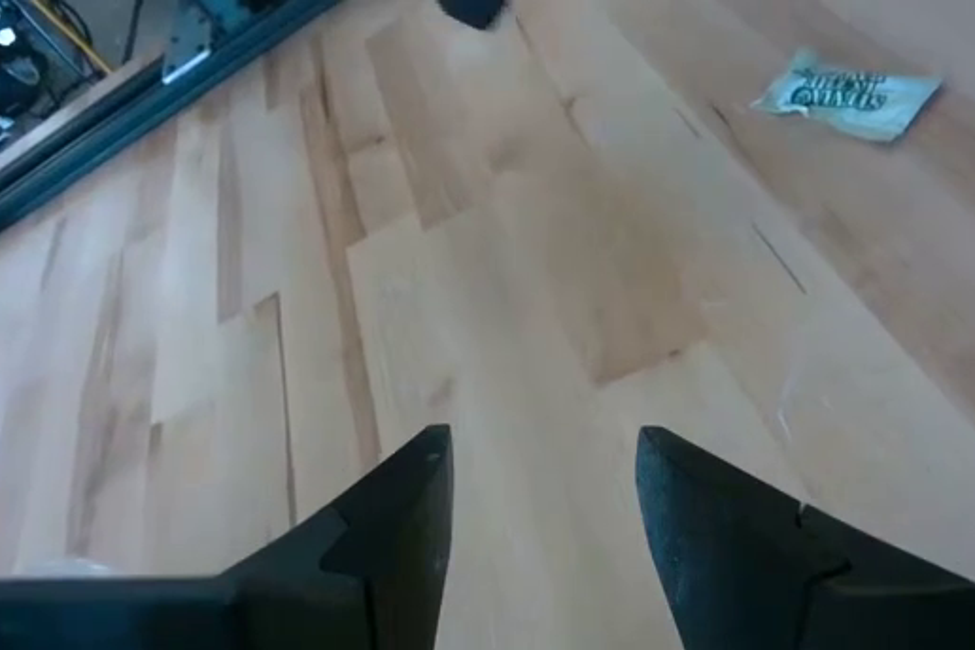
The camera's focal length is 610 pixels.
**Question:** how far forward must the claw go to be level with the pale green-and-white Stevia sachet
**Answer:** about 0.145 m

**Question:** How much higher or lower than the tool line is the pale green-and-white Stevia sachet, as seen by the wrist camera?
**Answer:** 0.063 m up

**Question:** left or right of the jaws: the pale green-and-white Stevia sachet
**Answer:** right

